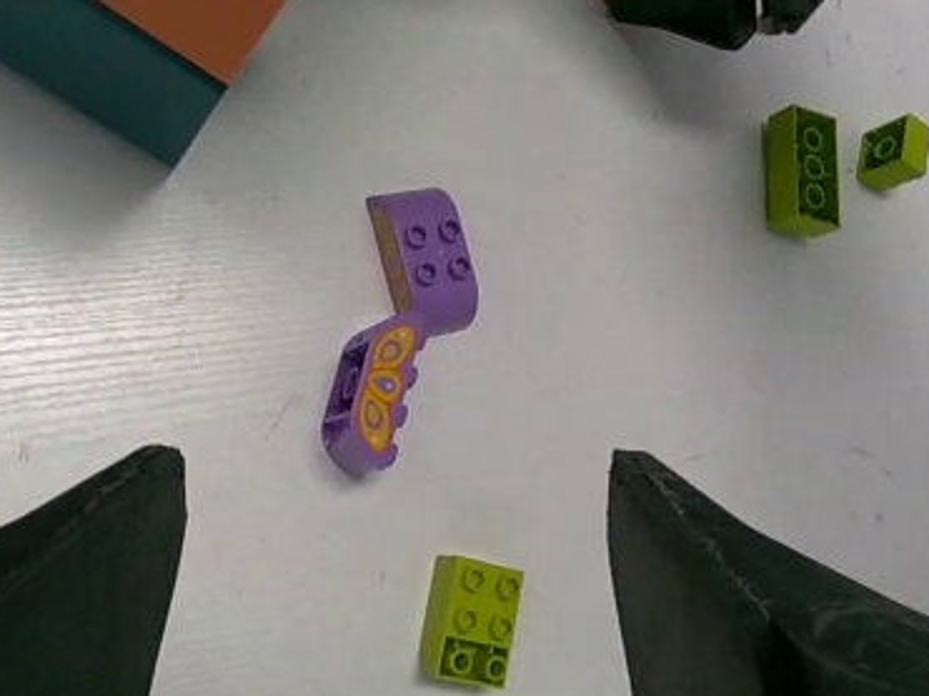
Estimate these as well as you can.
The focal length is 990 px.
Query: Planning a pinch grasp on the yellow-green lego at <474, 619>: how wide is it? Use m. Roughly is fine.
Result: 0.04 m
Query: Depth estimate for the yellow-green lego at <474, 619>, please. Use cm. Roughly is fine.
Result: 39 cm
